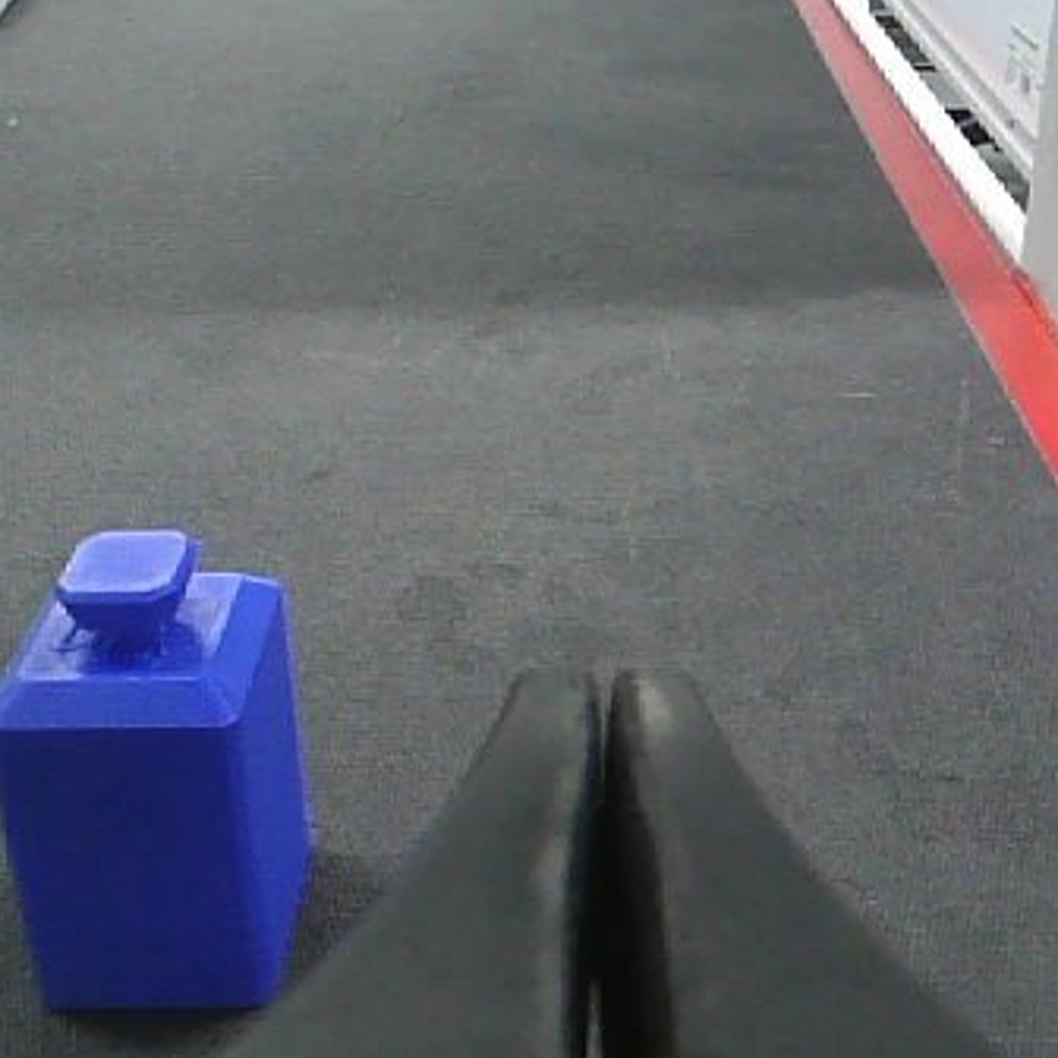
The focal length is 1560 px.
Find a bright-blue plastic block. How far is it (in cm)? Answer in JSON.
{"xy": [140, 725], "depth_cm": 27.3}
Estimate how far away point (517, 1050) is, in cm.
7.1
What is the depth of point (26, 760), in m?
0.277
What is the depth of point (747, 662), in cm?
40.5
